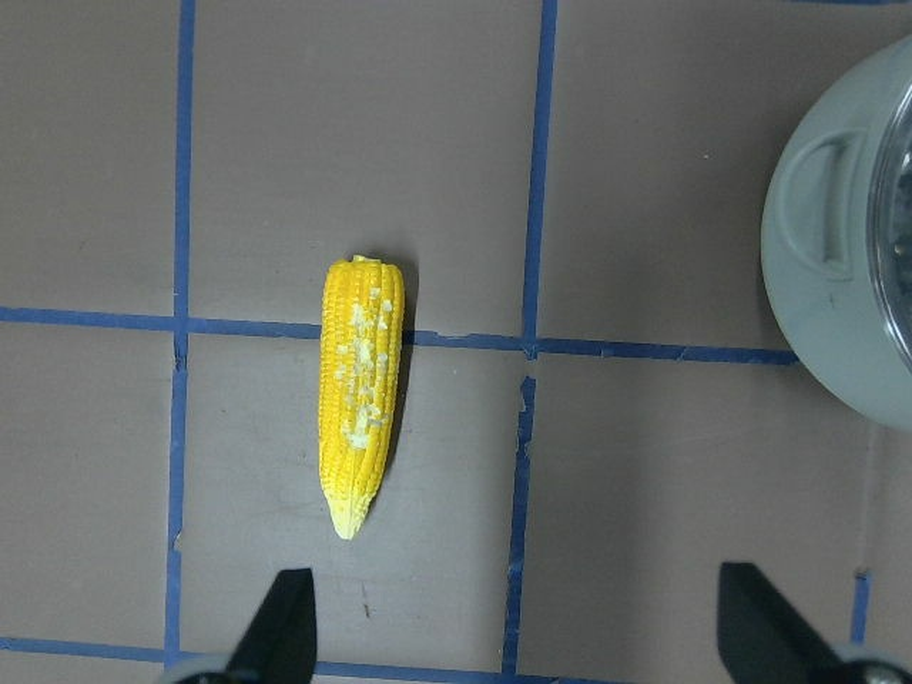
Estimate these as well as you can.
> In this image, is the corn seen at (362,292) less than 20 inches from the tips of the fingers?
Yes
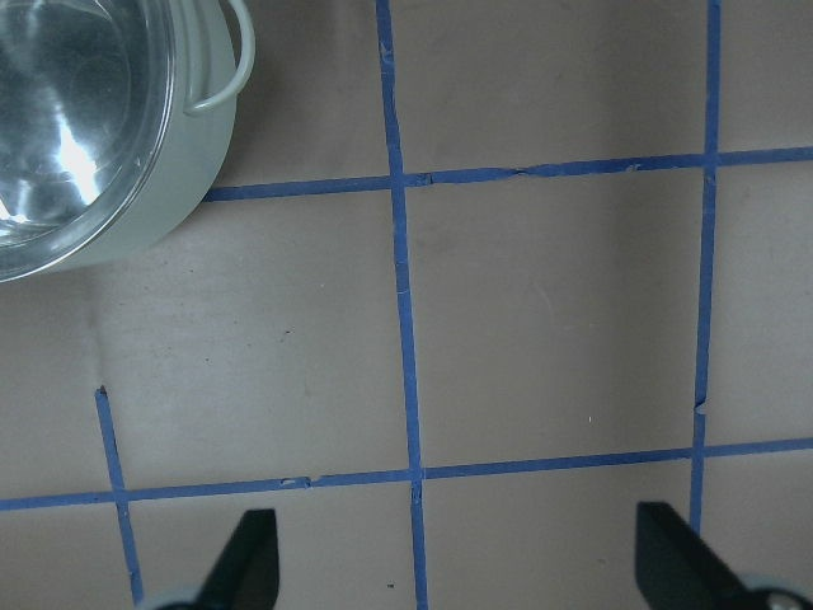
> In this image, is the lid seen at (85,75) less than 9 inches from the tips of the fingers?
No
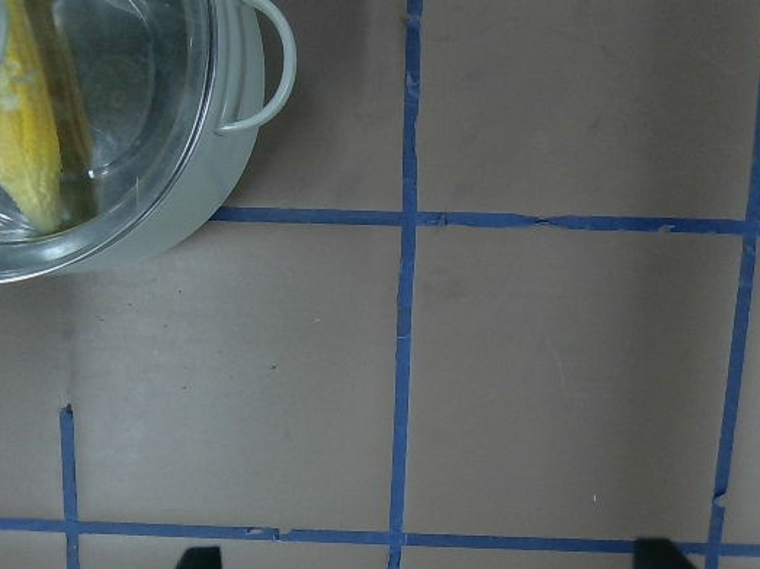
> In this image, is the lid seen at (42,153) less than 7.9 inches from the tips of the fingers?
No
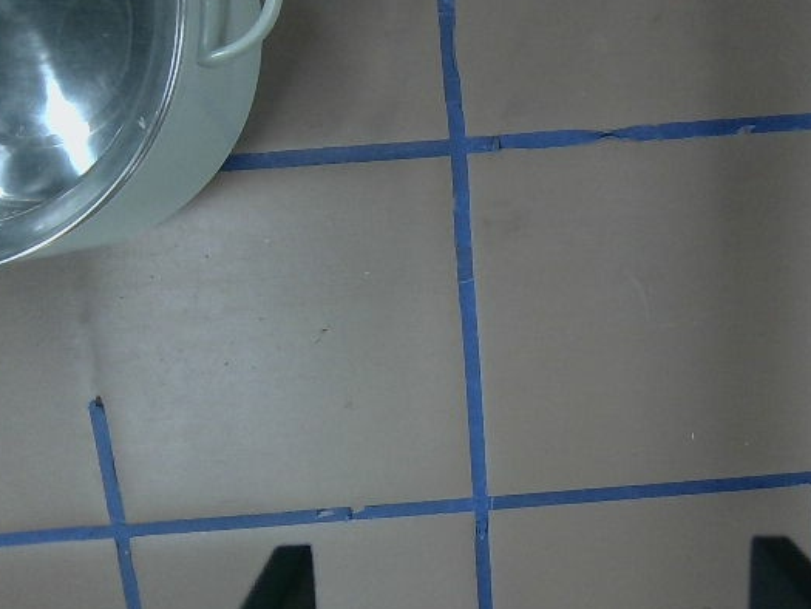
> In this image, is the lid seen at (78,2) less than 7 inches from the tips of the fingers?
No
